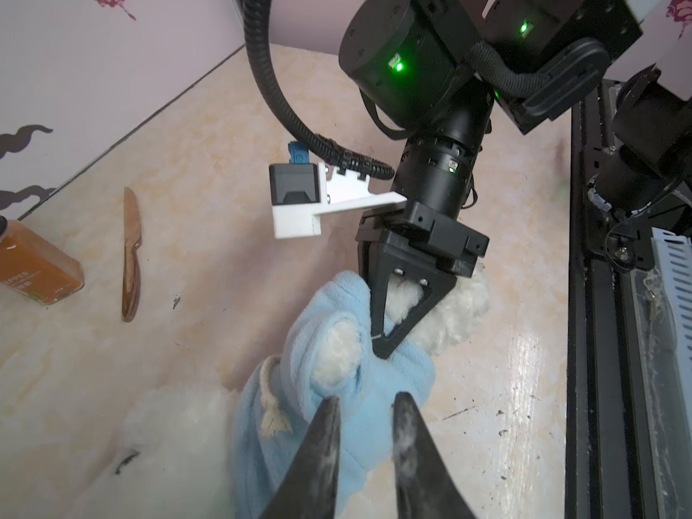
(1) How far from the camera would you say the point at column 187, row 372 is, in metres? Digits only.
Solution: 0.306
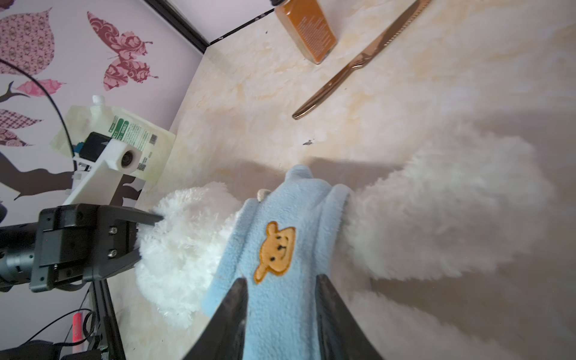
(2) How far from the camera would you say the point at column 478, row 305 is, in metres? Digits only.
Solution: 0.129
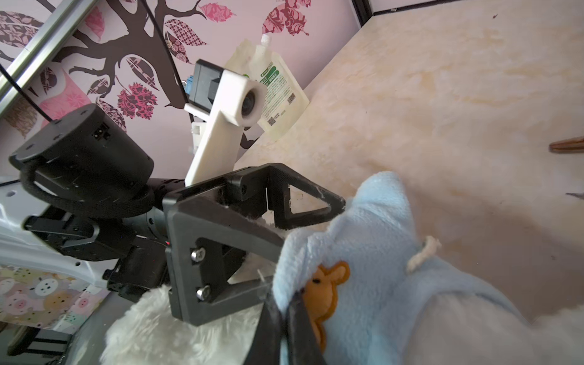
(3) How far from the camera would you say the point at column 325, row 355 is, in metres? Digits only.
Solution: 0.088
